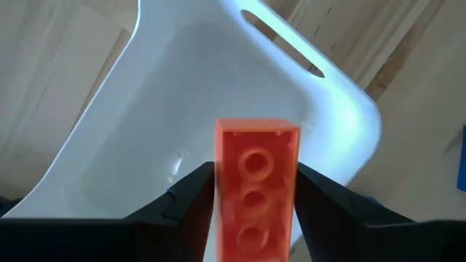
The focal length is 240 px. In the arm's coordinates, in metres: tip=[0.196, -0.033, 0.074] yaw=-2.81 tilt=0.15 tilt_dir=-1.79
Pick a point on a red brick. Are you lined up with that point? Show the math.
Red brick: pixel (255, 191)
Where the gripper would land: (256, 174)
Error right in the image: about -0.004 m
Error up in the image: about 0.003 m
Image right, in the arm's axes = (cos(yaw), sin(yaw)) = (cos(-2.81), sin(-2.81)) = (-0.946, -0.326)
Image up, in the arm's axes = (-sin(yaw), cos(yaw)) = (0.326, -0.946)
Move = error right * image right + error up * image up = -0.004 * (-0.946, -0.326) + 0.003 * (0.326, -0.946) = (0.005, -0.002) m
Goal = tip + move = (0.196, -0.033) + (0.005, -0.002) = (0.201, -0.035) m
Length of the move = sqrt(0.005^2 + (-0.002)^2) = 0.005 m
Lined up (within 0.02 m)? 0.005 < 0.02, so yes
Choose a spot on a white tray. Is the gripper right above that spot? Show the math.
White tray: pixel (219, 87)
Where the gripper would land: (256, 174)
Error right in the image: about -0.016 m
Error up in the image: about 0.037 m
Image right, in the arm's axes = (cos(yaw), sin(yaw)) = (cos(-2.81), sin(-2.81)) = (-0.946, -0.326)
Image up, in the arm's axes = (-sin(yaw), cos(yaw)) = (0.326, -0.946)
Move = error right * image right + error up * image up = -0.016 * (-0.946, -0.326) + 0.037 * (0.326, -0.946) = (0.027, -0.030) m
Goal = tip + move = (0.196, -0.033) + (0.027, -0.030) = (0.223, -0.063) m
Length of the move = sqrt(0.027^2 + (-0.030)^2) = 0.040 m
Lined up (within 0.02 m)? 0.040 >= 0.02, so no
